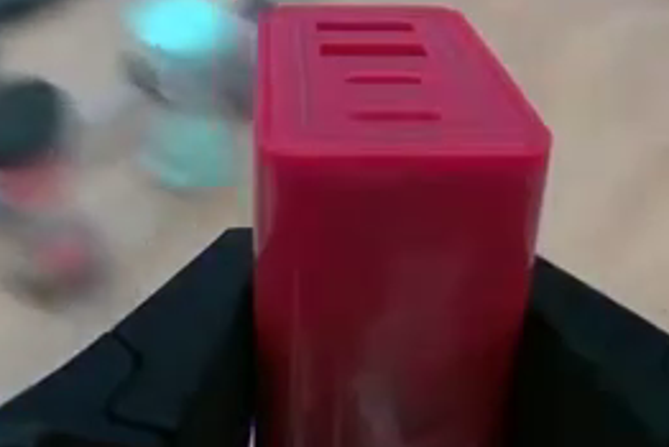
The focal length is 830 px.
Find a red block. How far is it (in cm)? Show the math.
Pixel: (399, 128)
Edge pixels: (256, 291), (527, 291)
Size in the image = 527 − 256 = 271 px
Actual size ≈ 2.6 cm
Depth = focal length × actual size / size in the image = 830 × 2.6 / 271 = 8.0 cm
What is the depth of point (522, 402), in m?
0.086
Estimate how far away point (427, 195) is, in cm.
7.5
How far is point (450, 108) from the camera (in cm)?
8.2
